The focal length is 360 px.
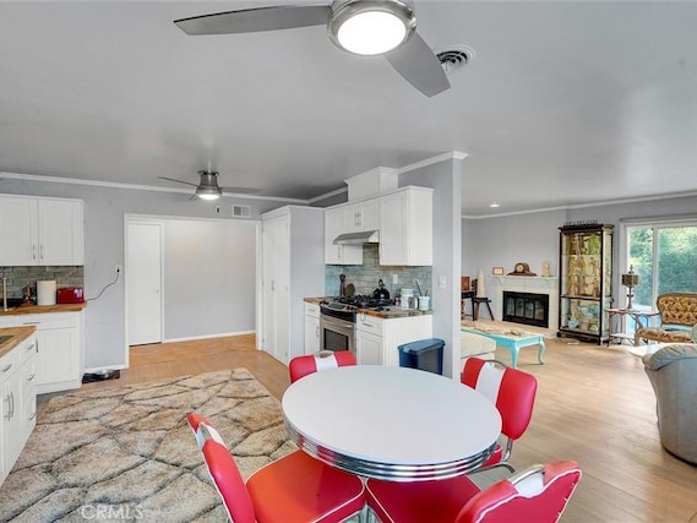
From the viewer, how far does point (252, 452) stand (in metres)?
2.68

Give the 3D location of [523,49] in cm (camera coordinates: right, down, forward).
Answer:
(84, -102, 179)

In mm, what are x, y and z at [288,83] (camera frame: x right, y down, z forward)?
(-353, -1035, 2115)

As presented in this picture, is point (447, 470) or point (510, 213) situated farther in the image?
point (510, 213)

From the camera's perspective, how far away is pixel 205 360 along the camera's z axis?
5136 millimetres

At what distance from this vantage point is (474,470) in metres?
1.37

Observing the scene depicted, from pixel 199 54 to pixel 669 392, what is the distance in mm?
3935

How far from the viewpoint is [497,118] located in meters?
2.68

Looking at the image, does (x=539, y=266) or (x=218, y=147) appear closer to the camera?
(x=218, y=147)

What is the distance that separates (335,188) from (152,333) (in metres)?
4.05

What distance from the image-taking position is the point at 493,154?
3622 mm

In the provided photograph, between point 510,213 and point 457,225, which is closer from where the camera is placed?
point 457,225

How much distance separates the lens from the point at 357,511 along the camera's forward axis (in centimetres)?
147

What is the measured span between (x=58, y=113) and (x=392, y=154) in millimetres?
2676

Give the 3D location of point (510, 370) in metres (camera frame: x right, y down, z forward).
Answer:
(0.86, 0.58, 1.99)

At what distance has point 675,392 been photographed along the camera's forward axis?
284 centimetres

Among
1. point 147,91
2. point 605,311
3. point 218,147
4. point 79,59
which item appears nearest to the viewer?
point 79,59

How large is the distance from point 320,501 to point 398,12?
1743 mm

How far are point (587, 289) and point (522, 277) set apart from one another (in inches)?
49.9

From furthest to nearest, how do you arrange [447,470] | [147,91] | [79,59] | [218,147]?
1. [218,147]
2. [147,91]
3. [79,59]
4. [447,470]

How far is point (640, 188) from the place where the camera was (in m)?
5.36

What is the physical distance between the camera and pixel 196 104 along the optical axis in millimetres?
2376

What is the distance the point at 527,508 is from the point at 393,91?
2.10 m
